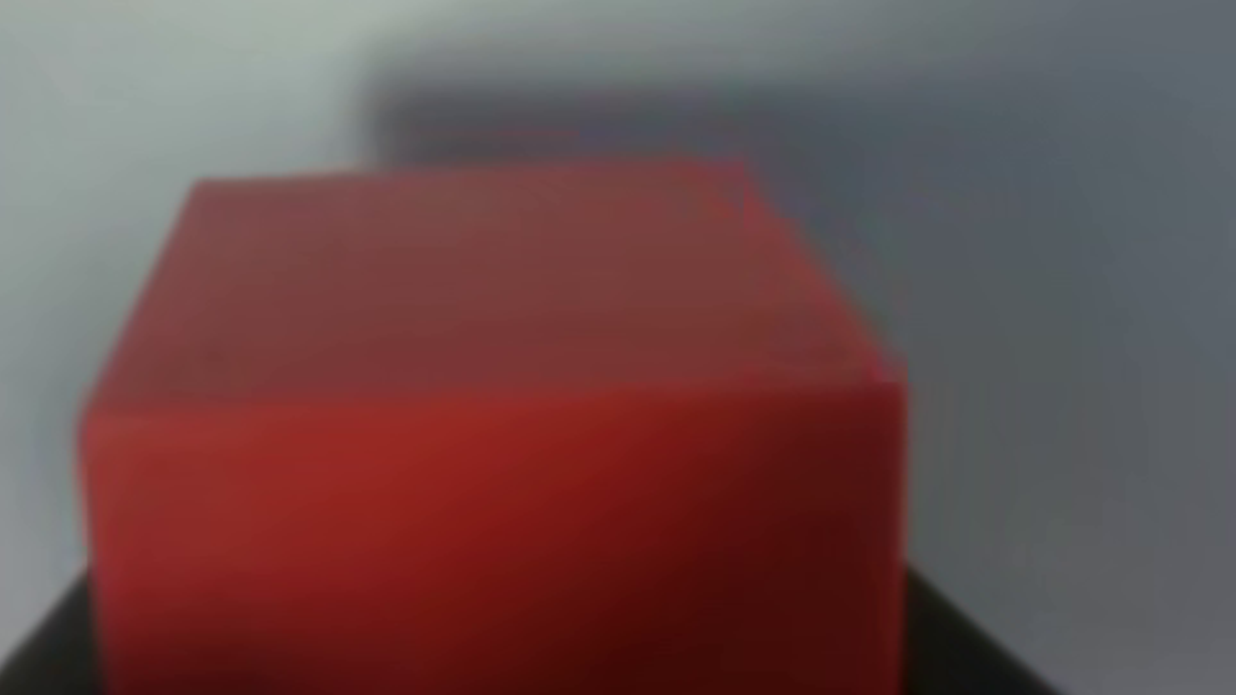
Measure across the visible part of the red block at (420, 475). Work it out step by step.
Real span ≈ 4.7 cm
Endpoints: (83, 475), (903, 475)
Span in the image = 903 - 83 = 820 px
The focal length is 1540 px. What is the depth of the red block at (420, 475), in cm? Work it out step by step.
Distance from the camera = focal length * real span / span in the image = 1540 * 4.7 / 820 = 8.8 cm
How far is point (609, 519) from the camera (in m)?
0.089
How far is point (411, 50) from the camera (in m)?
0.144
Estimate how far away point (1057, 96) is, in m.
0.139
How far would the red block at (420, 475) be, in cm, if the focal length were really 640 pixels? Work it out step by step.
Distance from the camera = focal length * real span / span in the image = 640 * 4.7 / 820 = 3.7 cm
